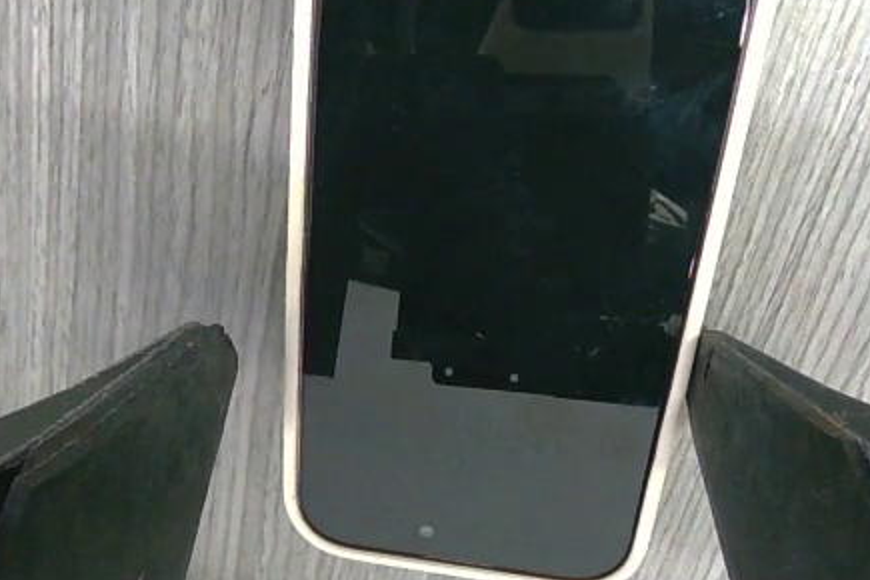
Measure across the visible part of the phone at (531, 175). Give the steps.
Real span ≈ 7.7 cm
Edge pixels: (291, 165), (733, 184)
Span in the image = sqrt((733 - 291)^2 + (184 - 165)^2) = 442 px
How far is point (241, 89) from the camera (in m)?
0.145
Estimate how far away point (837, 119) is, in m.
0.136
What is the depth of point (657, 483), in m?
0.157
